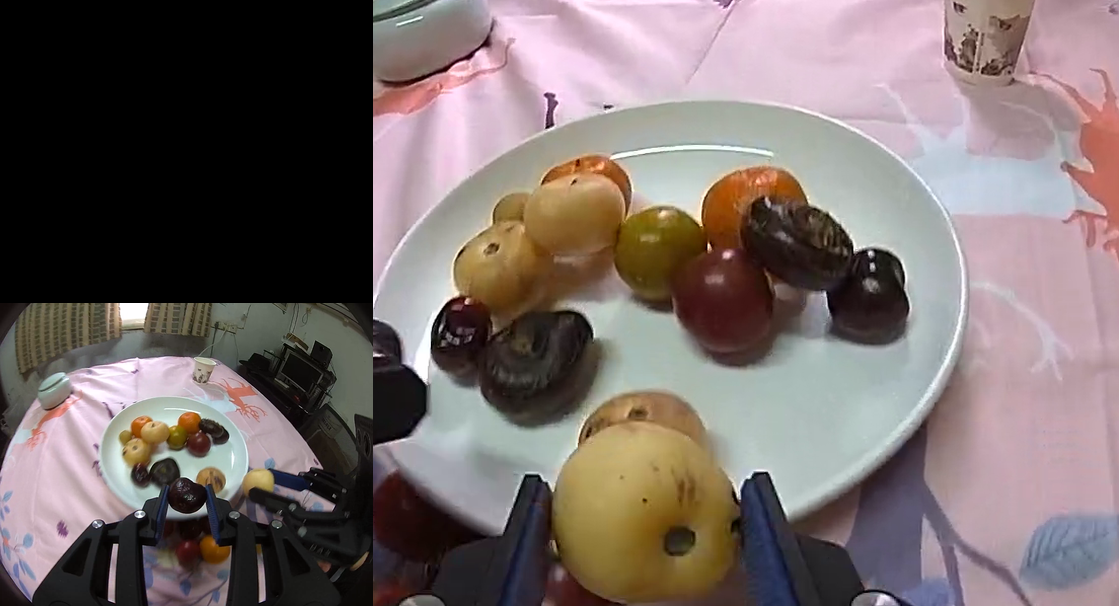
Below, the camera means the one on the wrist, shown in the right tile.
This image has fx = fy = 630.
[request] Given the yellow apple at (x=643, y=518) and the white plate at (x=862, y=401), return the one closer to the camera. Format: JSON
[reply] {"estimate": "yellow apple"}
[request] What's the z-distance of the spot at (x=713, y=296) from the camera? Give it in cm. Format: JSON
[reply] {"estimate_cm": 22.7}
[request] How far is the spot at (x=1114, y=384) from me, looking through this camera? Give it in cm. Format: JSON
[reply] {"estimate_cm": 22.0}
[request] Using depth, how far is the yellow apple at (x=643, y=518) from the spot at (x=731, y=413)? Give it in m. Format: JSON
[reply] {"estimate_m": 0.126}
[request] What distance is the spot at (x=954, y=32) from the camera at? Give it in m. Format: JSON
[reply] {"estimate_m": 0.384}
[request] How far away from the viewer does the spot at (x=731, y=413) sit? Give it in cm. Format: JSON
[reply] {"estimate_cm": 22.8}
